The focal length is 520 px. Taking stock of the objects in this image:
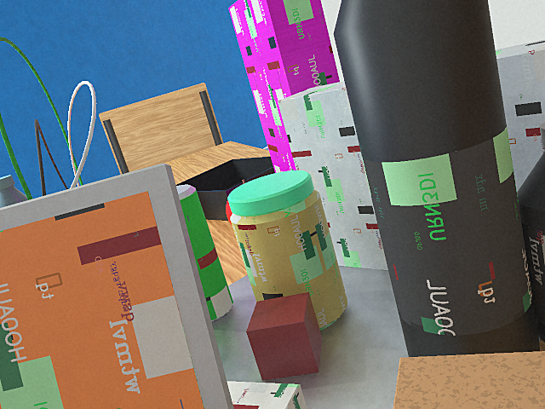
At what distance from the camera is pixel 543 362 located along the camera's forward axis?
0.691 ft

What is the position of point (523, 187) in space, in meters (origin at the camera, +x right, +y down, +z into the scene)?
(0.162, -0.011, 0.335)

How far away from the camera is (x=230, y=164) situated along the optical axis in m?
1.049

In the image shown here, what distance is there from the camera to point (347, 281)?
0.516 m

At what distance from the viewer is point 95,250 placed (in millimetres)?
199

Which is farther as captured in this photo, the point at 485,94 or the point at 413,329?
the point at 413,329

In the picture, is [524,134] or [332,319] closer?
[524,134]

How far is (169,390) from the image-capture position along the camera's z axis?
197mm

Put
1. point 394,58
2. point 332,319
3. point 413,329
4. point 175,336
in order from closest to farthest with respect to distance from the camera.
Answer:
point 175,336 < point 394,58 < point 413,329 < point 332,319

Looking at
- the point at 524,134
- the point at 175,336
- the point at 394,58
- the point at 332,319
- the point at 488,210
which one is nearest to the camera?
the point at 175,336

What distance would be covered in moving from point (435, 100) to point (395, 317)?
0.710 ft

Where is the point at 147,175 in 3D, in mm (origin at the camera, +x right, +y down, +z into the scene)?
(-48, -11, 198)

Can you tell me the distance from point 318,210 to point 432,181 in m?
0.148

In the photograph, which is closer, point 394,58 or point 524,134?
point 394,58

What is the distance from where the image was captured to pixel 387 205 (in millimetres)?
316

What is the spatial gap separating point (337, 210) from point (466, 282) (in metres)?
0.229

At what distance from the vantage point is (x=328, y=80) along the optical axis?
0.603 metres

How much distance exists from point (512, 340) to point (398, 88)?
17.2cm

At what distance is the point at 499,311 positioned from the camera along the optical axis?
0.312m

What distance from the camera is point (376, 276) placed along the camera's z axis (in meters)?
0.510

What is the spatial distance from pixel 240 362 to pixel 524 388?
269 millimetres

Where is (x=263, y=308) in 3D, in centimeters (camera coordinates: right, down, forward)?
(-0.7, 8.3, 41.2)

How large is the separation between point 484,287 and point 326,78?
1.179 feet
